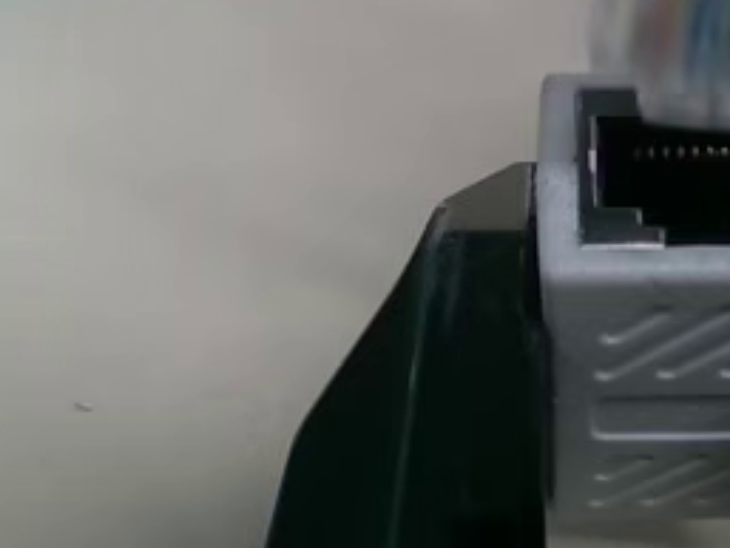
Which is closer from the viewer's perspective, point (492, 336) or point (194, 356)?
point (492, 336)

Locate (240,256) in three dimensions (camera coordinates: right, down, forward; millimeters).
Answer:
(-14, -2, 131)

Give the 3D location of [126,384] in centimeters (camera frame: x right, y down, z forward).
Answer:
(-2.3, 1.1, 11.8)

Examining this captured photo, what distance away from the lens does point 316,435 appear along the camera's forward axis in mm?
67

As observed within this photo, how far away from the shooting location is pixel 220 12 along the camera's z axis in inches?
6.73

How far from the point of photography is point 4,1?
177mm

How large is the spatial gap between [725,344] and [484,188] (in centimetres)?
2.4

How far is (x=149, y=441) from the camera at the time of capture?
11.2 centimetres

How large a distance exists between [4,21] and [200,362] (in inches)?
3.14

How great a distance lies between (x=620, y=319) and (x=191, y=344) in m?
0.061

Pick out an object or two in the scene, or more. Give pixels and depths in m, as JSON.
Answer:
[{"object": "white coupler", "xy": [694, 353], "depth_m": 0.072}]

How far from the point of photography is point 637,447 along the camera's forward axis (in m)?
0.080

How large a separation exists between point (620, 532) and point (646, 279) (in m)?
0.031

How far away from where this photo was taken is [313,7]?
0.171 m

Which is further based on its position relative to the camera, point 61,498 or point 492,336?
point 61,498

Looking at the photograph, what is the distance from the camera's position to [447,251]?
0.255 feet

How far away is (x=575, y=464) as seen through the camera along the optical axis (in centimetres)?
8.2
